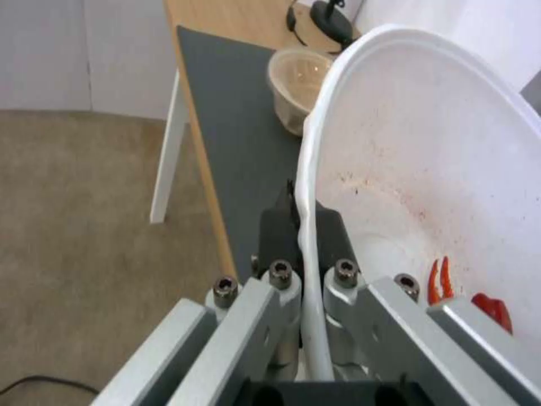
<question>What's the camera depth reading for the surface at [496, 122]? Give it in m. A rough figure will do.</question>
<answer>Around 0.18m.</answer>
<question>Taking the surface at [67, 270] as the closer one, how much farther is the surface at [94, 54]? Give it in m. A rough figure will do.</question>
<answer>Around 0.22m.</answer>
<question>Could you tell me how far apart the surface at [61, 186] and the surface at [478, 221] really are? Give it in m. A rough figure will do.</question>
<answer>Around 1.29m.</answer>
